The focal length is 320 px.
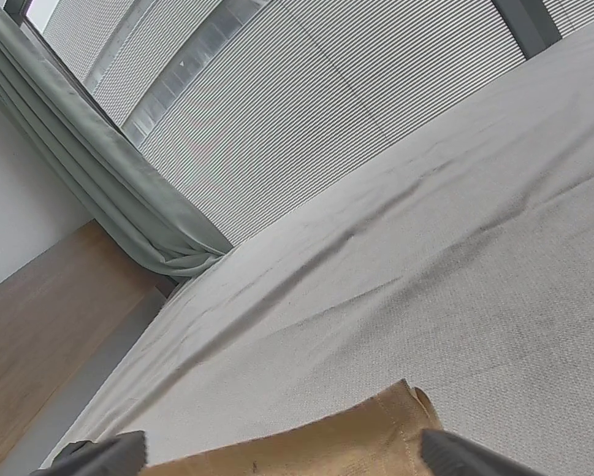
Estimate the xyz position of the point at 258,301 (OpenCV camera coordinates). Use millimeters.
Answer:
(-63, 105, 519)

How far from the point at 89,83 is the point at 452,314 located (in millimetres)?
1478

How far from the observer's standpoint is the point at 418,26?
850mm

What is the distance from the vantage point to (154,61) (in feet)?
3.404

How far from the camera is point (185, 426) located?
0.343 metres

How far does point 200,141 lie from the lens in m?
1.134

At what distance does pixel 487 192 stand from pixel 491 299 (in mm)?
173

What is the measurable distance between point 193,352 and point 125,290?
0.764 m

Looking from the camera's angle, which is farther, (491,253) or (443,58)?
(443,58)

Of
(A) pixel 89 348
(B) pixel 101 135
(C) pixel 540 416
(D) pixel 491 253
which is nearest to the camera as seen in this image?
(C) pixel 540 416

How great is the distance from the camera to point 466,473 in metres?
0.064

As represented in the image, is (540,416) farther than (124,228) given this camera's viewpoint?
No

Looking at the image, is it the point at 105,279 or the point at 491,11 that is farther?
the point at 105,279

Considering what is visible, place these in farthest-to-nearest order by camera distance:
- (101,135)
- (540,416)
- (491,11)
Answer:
(101,135)
(491,11)
(540,416)

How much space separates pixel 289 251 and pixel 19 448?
936 mm

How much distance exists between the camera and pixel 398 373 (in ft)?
0.707

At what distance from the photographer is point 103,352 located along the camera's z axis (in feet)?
3.094

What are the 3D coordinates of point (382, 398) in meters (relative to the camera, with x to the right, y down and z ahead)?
(0.054, 0.097, 0.176)

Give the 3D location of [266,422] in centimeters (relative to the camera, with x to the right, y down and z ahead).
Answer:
(-2.7, 16.9, 26.1)

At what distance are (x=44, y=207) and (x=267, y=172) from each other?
0.912 meters

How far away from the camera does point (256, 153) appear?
111.2 centimetres

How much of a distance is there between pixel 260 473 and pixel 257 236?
0.942 metres

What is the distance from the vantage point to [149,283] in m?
1.229
